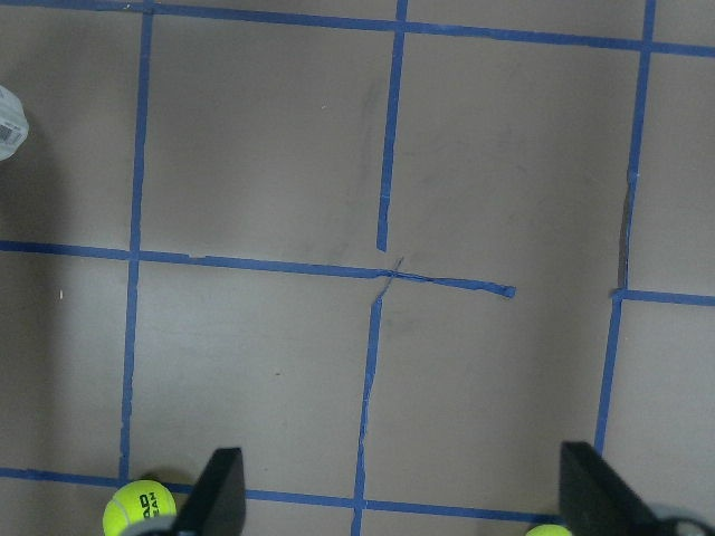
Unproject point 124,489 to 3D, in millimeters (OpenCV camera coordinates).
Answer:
(-222, 208, 490)

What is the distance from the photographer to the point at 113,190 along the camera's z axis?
0.51m

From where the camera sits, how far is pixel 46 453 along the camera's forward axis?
52.3 centimetres

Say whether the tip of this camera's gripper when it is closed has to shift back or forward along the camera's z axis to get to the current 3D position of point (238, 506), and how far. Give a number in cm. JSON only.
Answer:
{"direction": "back", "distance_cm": 2.0}

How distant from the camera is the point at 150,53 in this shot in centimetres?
49.9

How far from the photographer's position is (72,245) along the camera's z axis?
511 millimetres

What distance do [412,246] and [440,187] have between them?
6.3 centimetres

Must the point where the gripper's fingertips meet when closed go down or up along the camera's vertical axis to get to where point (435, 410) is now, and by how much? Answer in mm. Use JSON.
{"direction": "down", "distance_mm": 82}

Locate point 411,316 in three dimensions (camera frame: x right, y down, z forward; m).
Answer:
(0.052, 0.046, 0.512)

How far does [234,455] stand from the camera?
0.458ft

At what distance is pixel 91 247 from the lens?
20.09 inches

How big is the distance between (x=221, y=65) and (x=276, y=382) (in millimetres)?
314

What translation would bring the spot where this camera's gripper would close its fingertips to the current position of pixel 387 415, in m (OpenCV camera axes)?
(0.016, 0.088, 0.358)

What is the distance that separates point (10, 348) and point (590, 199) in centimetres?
59.3

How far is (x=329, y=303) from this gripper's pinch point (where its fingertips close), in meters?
0.35

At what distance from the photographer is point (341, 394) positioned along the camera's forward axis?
0.52 meters

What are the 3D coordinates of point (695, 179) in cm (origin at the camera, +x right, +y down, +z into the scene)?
(32.7, -8.8, 50.2)

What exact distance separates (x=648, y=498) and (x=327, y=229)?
0.42 metres

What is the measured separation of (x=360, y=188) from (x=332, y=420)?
232 millimetres

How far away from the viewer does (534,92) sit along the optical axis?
0.50m

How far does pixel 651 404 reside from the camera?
0.52 m

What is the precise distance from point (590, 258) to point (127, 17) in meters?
0.51
